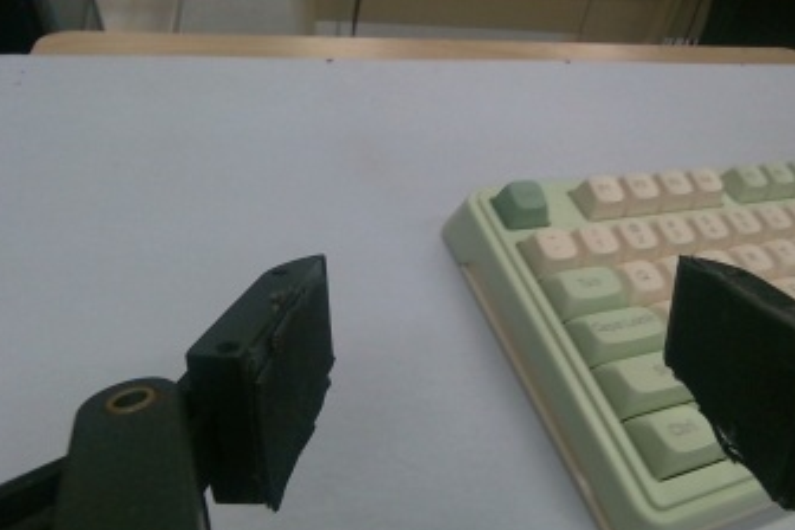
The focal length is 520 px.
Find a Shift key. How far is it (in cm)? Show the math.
Pixel: (616, 334)
Edge pixels: (612, 311), (623, 355)
Size in pixels = √((623 - 612)² + (355 - 311)²) = 45 px
Real size ≈ 1.5 cm
Distance from the camera = focal length · real size / size in pixels = 520 · 1.5 / 45 = 17.3 cm
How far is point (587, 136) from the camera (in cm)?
33.5
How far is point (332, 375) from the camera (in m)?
0.175
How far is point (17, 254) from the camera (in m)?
0.190
